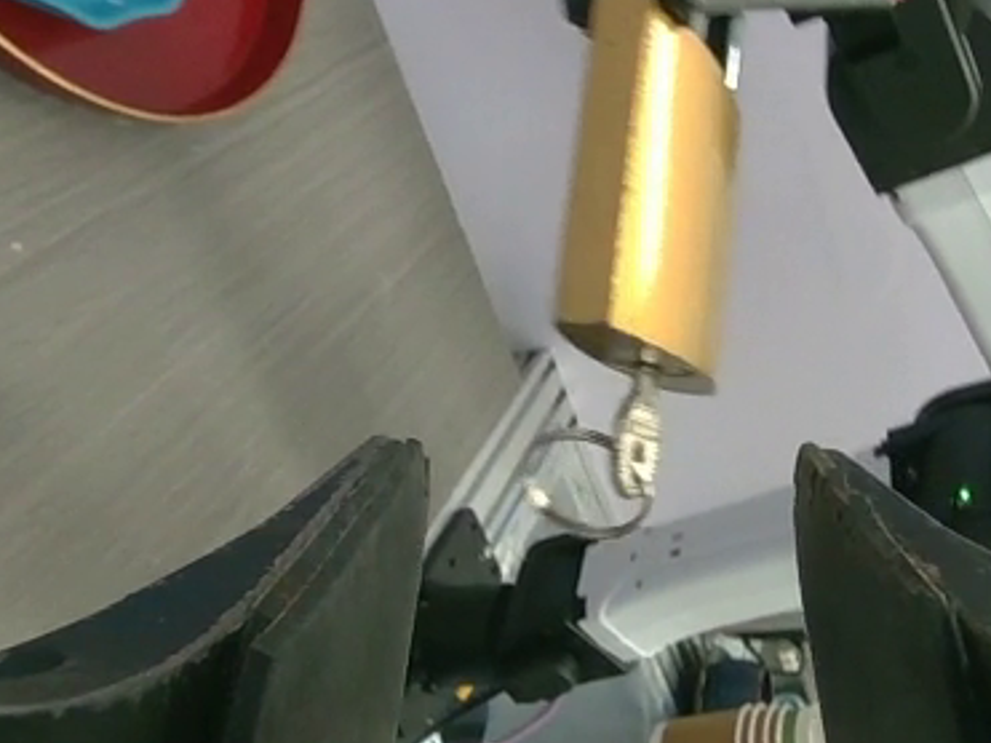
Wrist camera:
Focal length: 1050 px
the padlock at pixel (658, 132) offset from the gripper tips along pointing direction: 3.5 centimeters
